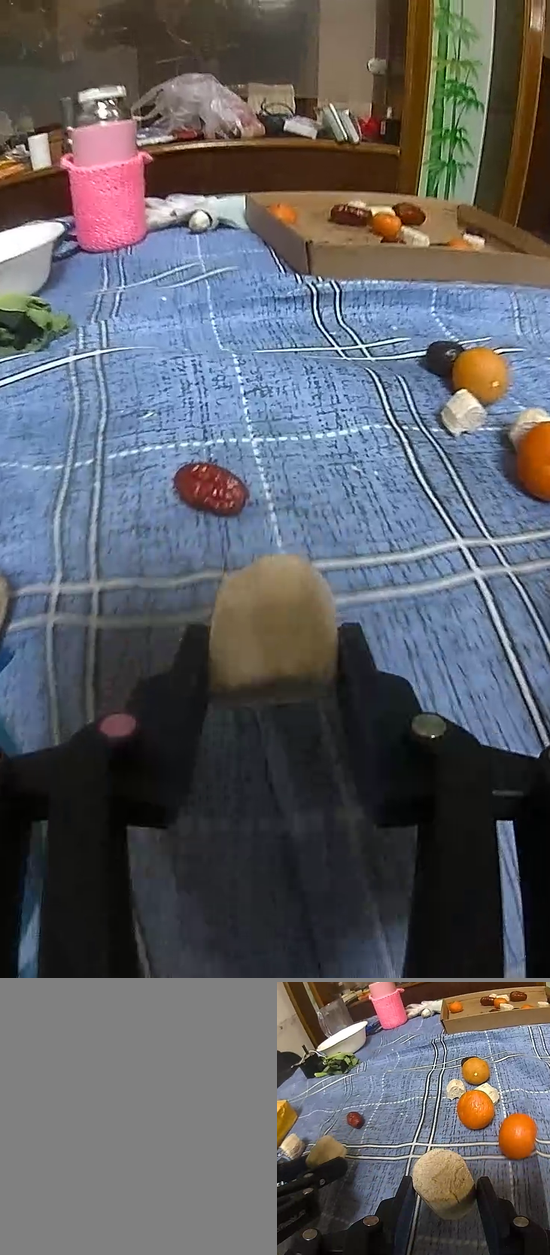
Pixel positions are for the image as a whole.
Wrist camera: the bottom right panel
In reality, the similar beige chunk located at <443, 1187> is 4.2 cm wide.
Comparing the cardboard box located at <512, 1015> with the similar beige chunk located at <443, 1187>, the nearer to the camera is the similar beige chunk.
